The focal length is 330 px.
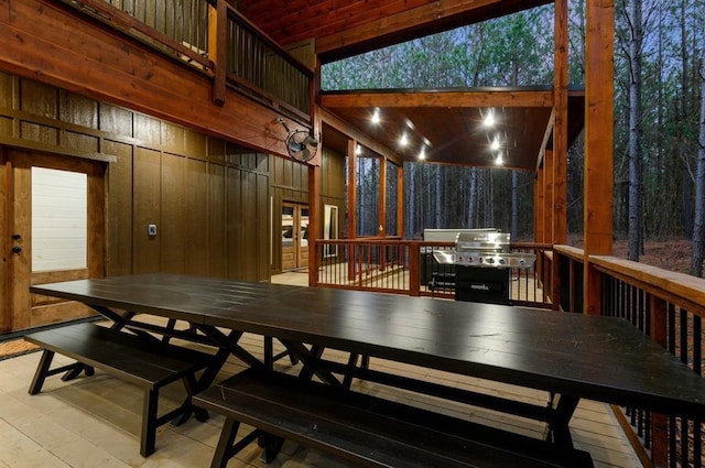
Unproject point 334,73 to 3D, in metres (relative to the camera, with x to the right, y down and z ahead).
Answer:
(-0.78, -6.87, 14.03)

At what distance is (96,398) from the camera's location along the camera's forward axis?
7.20 feet

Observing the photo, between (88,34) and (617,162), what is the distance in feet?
51.7

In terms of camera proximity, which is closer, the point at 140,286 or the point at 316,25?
the point at 140,286

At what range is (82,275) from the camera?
3938 mm

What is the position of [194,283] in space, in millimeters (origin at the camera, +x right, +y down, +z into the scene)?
(-1199, 376, 2492)

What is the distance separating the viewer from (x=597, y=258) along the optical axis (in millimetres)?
2162

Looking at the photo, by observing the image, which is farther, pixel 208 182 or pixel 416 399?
pixel 208 182

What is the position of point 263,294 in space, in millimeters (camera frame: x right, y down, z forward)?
(-559, 382, 2070)

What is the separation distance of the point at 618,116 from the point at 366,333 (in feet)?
51.5

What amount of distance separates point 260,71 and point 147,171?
2.06 metres

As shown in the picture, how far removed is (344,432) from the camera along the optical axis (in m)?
1.19

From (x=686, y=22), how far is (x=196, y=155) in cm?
1403

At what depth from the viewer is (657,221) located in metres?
12.6

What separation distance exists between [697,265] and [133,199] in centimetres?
1049

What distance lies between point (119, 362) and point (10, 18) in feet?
7.60

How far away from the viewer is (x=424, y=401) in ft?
6.96

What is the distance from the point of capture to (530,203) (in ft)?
49.0

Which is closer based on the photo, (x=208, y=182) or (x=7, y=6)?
(x=7, y=6)

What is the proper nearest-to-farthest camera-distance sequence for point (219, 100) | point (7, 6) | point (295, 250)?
point (7, 6) → point (219, 100) → point (295, 250)

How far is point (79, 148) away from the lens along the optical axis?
3766mm

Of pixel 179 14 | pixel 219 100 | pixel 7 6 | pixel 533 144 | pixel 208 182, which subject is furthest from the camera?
pixel 533 144

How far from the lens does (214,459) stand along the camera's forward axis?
4.74 ft
